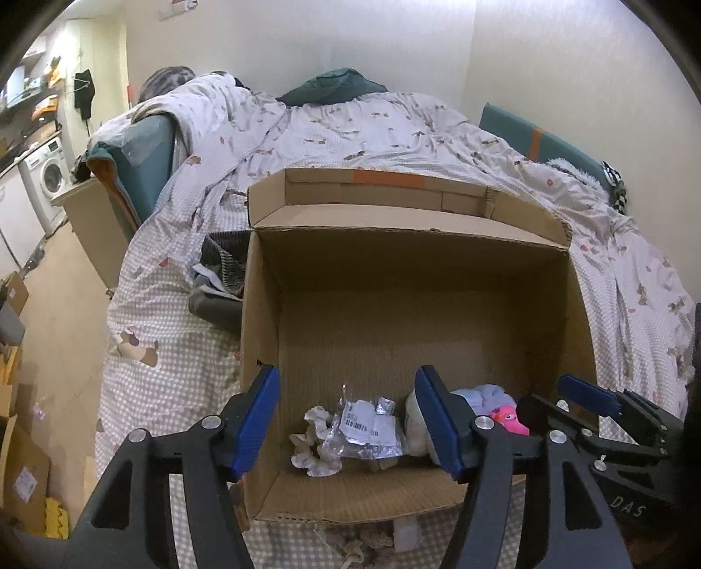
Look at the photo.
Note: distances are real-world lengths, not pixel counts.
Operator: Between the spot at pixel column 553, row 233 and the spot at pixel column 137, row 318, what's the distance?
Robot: 50.4 cm.
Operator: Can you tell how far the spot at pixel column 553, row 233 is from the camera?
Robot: 21.7 cm.
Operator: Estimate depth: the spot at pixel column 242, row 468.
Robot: 6.5 cm.
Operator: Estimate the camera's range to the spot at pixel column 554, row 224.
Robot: 21.5 cm.
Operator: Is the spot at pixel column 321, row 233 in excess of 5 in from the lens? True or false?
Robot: True.
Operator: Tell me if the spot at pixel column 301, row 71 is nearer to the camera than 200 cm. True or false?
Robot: True.
